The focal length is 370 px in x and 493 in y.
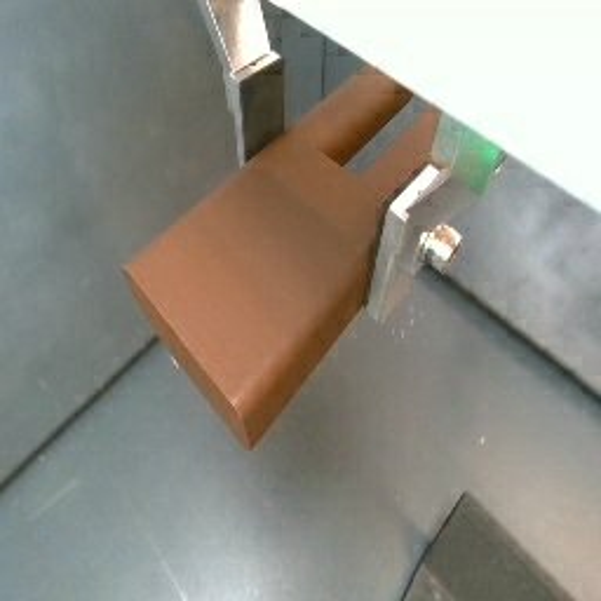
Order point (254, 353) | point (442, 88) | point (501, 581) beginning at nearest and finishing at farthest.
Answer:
point (442, 88)
point (254, 353)
point (501, 581)

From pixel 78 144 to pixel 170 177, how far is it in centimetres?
6.0

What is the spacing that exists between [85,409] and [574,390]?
0.34m

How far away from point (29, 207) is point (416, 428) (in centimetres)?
27.2

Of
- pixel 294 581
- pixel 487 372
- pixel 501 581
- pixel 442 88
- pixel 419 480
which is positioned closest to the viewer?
pixel 442 88

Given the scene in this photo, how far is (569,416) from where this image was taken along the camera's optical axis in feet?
0.82

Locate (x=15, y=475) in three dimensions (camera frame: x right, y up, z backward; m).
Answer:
(-0.179, -0.083, -0.234)

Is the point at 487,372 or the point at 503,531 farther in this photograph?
the point at 487,372

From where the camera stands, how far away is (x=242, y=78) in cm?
13.9

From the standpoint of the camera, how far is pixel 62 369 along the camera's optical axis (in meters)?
0.24

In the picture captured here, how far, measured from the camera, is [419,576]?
20.3cm

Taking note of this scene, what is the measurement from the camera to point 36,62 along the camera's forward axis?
22.7 centimetres

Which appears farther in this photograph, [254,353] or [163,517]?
[163,517]

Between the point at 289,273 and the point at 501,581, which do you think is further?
the point at 501,581

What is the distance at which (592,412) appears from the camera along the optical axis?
25.2 centimetres

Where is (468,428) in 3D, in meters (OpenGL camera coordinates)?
(0.118, -0.064, -0.248)

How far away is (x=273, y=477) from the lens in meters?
0.23

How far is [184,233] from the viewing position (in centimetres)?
12.8

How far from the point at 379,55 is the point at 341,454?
0.654 ft

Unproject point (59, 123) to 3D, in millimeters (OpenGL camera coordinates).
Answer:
(-151, 87, -235)

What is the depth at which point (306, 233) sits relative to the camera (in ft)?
0.42

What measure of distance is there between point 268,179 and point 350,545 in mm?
168

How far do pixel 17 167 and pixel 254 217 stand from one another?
0.607ft
